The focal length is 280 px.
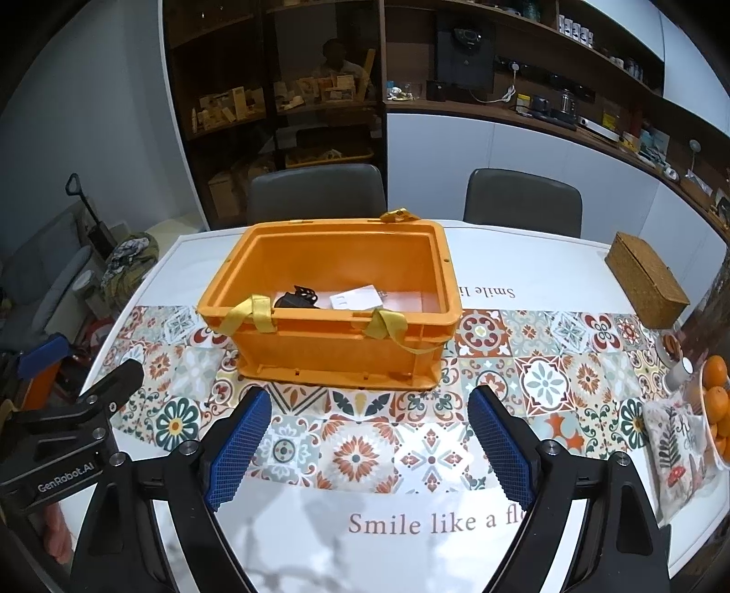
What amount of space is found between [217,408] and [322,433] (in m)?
0.164

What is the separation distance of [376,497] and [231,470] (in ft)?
0.845

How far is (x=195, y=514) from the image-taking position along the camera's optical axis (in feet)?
0.162

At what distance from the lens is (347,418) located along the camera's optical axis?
1.129ft

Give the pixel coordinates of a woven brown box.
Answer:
(646, 285)

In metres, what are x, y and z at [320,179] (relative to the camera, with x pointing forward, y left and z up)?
(0.670, 0.126, 0.354)

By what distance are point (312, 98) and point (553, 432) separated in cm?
126.9

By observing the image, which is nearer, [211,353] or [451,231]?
[211,353]

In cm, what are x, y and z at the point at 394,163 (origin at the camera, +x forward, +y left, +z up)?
(89.8, -9.1, 53.6)

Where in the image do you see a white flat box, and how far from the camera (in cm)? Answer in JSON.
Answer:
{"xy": [358, 298], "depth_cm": 44.3}

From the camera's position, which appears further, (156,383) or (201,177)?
(201,177)

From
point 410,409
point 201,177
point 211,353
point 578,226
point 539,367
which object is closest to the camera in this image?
point 410,409

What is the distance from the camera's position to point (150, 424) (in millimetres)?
322

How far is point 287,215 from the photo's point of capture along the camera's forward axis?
2.315 ft

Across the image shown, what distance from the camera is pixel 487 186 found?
0.612 meters

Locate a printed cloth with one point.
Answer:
[675,456]

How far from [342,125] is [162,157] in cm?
106.3

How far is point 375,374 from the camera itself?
36.6 cm

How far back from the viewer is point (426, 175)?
93.4 centimetres

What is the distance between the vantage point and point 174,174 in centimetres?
120.9
